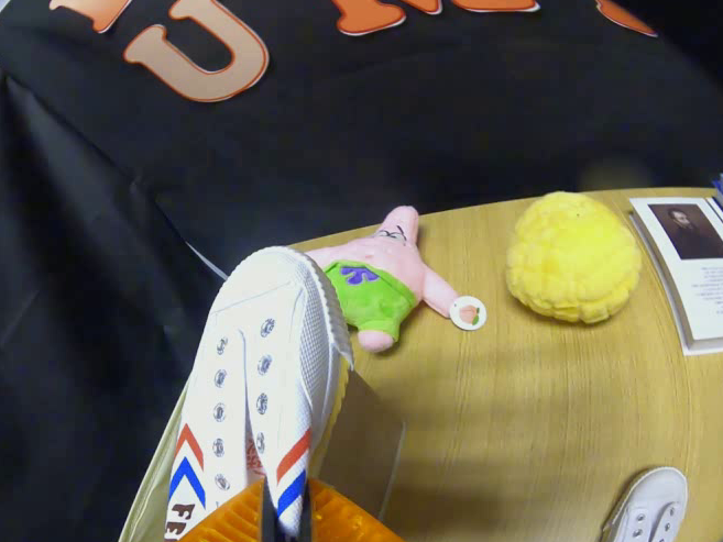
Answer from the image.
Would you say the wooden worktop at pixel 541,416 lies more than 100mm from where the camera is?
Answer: yes
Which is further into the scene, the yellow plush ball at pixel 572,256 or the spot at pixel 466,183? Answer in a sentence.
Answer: Of the yellow plush ball at pixel 572,256 and the spot at pixel 466,183, the one farther from the camera is the spot at pixel 466,183.
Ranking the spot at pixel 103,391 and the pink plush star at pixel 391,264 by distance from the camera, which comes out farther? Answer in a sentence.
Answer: Of the pair the spot at pixel 103,391 and the pink plush star at pixel 391,264, the one farther out is the spot at pixel 103,391.
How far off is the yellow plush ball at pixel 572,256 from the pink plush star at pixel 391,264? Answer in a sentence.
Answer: Measured in 3D, the distance from the pink plush star at pixel 391,264 to the yellow plush ball at pixel 572,256 is 220mm.
